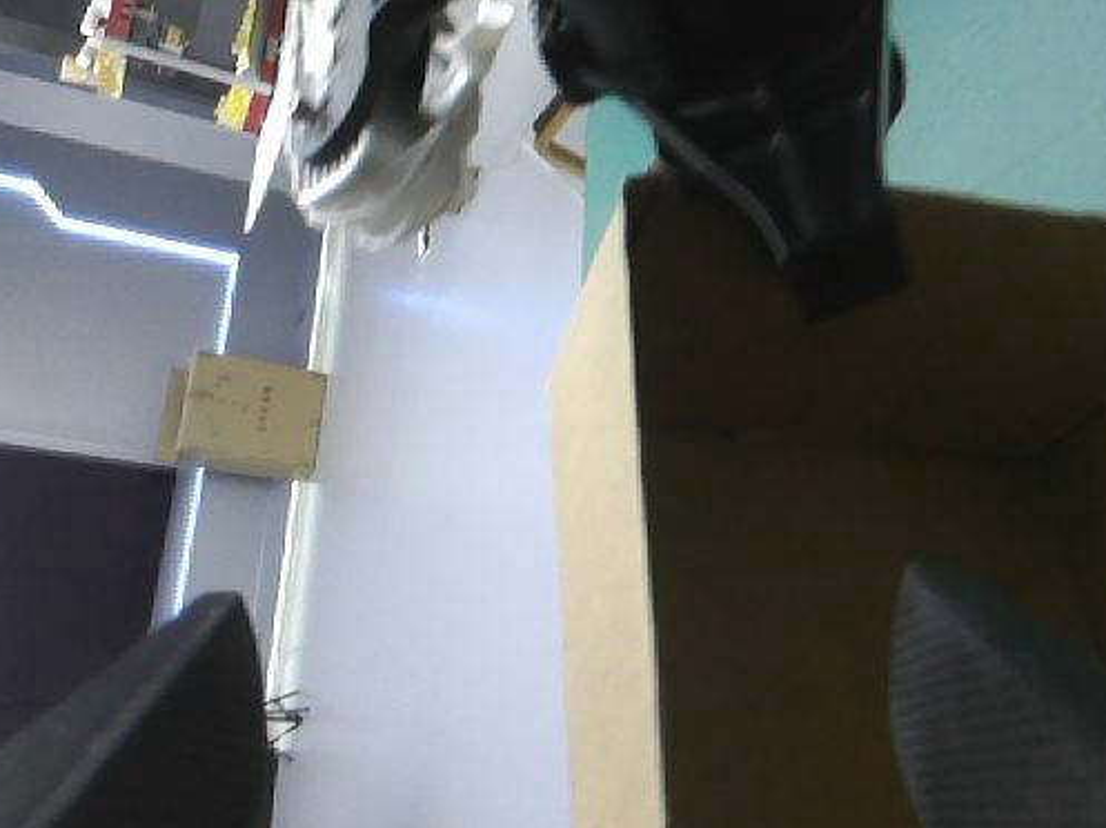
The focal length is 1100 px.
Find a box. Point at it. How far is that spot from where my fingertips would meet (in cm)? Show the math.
Where the fingertips would meet: pixel (575, 659), depth ≈ 12.0 cm
Box: pixel (241, 415), depth ≈ 565.9 cm
Ahead = object depth − fingertip depth = 565.9 − 12.0 = 553.9 cm
Right of the fingertips ≈ -164.2 cm
Down from the fingertips ≈ 19.7 cm
Total distance = √(ahead² + right² + down²) = √(553.9² + (-164.2)² + 19.7²) = 578.1 cm
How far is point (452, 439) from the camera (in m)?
3.73
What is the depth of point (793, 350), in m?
0.31
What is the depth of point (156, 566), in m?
5.25
